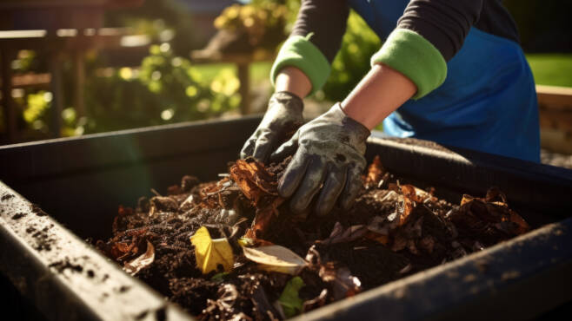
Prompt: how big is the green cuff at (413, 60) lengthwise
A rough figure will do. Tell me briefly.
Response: I make the green cuff at (413, 60) about 12 centimeters.

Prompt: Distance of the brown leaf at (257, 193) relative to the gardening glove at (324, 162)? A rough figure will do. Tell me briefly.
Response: About 12 centimeters, straight-line.

